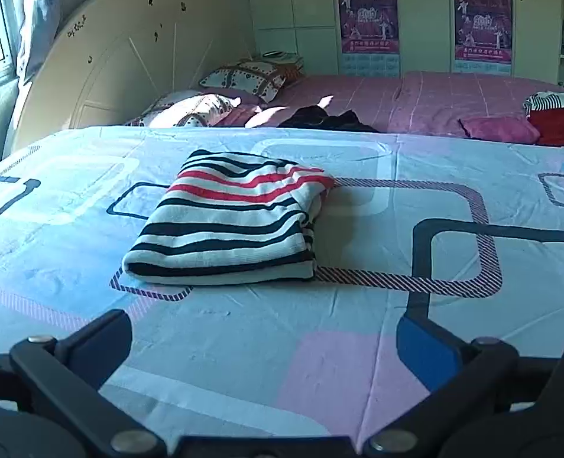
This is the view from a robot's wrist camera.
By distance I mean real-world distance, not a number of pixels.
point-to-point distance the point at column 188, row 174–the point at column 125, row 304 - 0.207 meters
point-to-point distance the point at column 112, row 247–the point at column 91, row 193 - 0.192 meters
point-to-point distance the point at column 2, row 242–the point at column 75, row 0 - 1.212 meters
